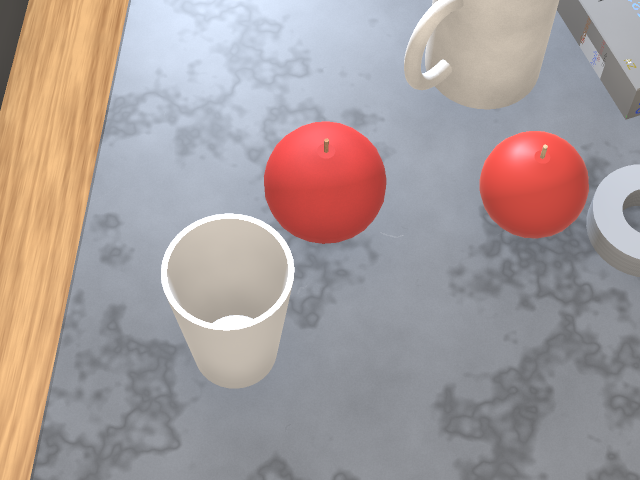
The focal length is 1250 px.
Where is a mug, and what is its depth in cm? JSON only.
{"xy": [480, 49], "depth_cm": 73.0}
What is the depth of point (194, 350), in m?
0.65
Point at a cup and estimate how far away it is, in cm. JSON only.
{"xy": [229, 290], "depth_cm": 67.9}
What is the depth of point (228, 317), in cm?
69.8
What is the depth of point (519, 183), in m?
0.69
